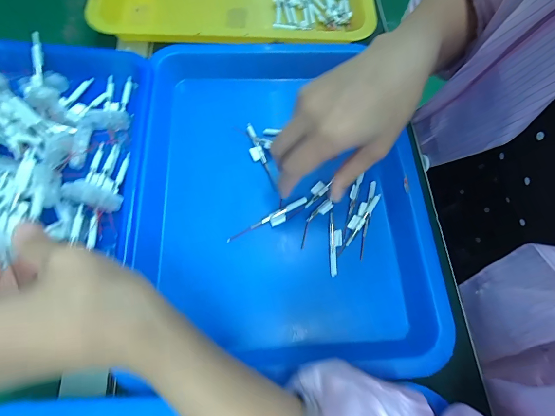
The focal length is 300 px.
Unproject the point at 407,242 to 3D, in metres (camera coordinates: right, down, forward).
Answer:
(0.127, 0.034, 0.295)

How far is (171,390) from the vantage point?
0.14 meters

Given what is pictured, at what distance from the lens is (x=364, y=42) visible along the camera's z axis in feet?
1.13

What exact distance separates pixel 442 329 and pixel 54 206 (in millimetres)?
332

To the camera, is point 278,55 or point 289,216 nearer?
point 289,216

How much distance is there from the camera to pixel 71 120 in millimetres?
279

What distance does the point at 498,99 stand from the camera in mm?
228

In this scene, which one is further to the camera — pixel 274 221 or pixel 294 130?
pixel 274 221

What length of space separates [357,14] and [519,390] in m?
0.41

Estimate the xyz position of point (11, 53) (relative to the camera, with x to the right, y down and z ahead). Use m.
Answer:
(-0.260, -0.151, 0.295)

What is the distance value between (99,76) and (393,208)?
335mm

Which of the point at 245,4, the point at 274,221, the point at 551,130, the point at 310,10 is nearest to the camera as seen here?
the point at 551,130

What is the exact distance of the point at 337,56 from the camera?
34.2 centimetres

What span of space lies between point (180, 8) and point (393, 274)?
0.49 m

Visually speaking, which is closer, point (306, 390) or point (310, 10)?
point (306, 390)

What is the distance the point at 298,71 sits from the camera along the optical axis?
0.35 meters

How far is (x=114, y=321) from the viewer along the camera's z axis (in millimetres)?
139

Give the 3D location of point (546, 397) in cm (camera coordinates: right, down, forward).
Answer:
(15.3, 10.8, 17.2)

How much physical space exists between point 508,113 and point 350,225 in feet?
0.48

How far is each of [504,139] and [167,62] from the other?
0.32 meters

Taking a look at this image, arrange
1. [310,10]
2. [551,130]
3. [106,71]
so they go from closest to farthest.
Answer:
[551,130] < [106,71] < [310,10]

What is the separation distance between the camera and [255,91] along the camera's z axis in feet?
1.18

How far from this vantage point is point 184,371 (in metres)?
0.14
